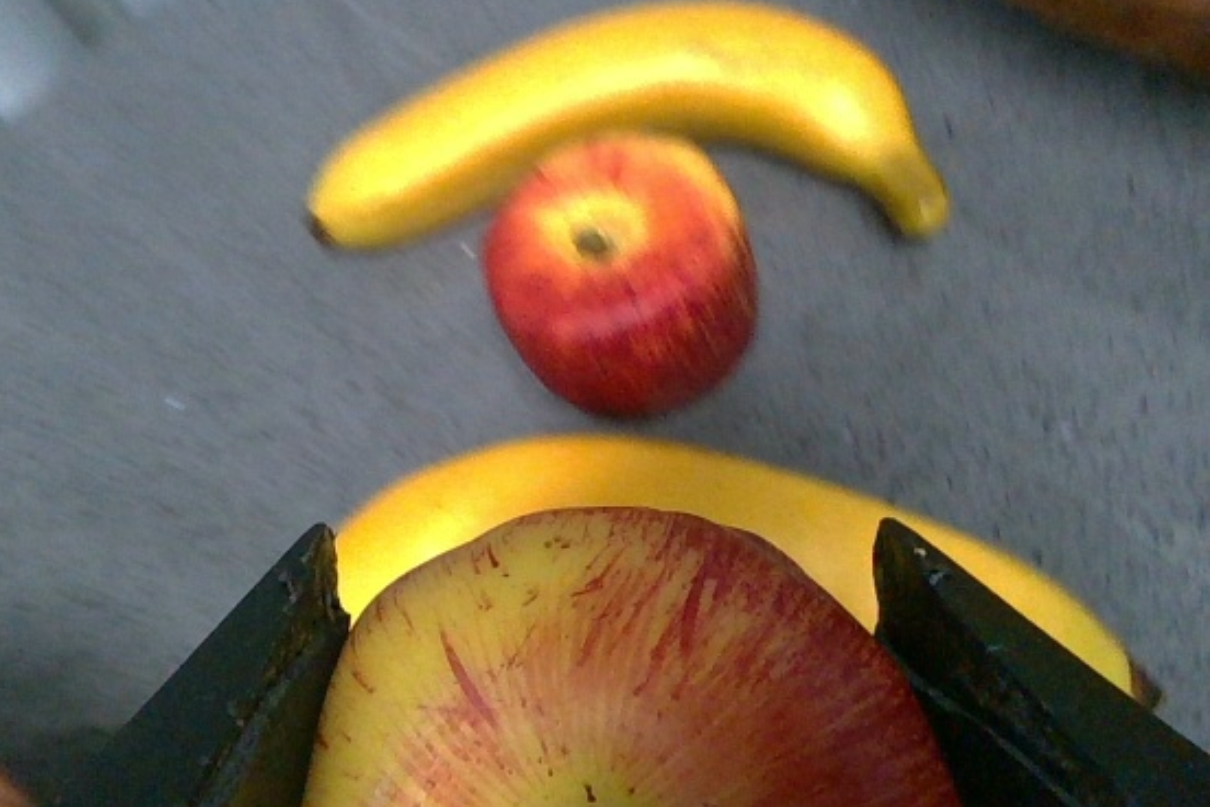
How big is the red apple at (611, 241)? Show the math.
Actual span ≈ 7.0 cm
Edge pixels: (579, 143), (667, 408)
Span in the image = sqrt((667 - 579)^2 + (408 - 143)^2) = 279 px
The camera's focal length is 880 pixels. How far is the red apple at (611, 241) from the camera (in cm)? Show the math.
Distance = focal length * actual span / span in the image = 880 * 7.0 / 279 = 22.1 cm
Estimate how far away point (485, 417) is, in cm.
25.9
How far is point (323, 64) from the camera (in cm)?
35.7
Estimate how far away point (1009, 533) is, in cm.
20.9
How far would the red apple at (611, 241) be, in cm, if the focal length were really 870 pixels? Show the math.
Distance = focal length * actual span / span in the image = 870 * 7.0 / 279 = 21.8 cm
